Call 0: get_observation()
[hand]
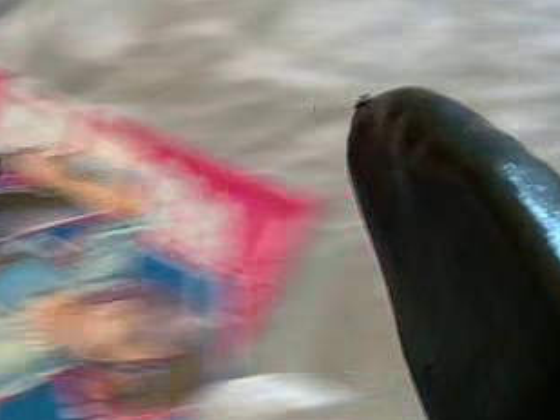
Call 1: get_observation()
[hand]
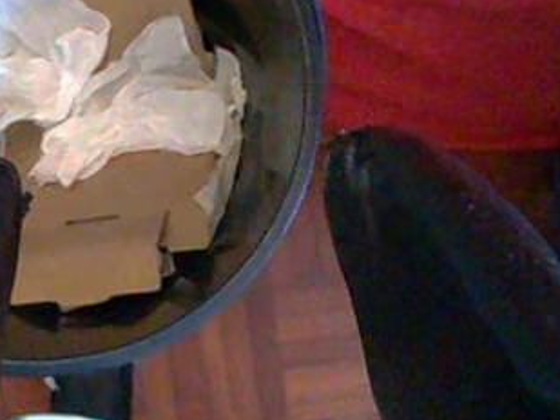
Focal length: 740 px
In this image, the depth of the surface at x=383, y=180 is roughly 85 millimetres.
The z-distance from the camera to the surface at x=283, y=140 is 429 millimetres.
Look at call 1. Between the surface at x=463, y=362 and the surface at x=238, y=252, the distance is 337 millimetres.
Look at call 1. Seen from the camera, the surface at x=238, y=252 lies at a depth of 404 millimetres.
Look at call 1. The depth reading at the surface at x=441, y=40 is 472 millimetres.
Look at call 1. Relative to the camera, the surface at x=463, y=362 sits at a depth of 70 millimetres.
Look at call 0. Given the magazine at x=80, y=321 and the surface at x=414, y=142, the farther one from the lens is the magazine at x=80, y=321.
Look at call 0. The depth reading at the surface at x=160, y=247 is 276 millimetres.
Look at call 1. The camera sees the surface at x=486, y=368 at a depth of 67 millimetres.
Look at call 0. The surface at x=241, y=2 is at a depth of 400 millimetres.
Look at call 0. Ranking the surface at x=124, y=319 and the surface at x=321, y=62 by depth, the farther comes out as the surface at x=321, y=62.
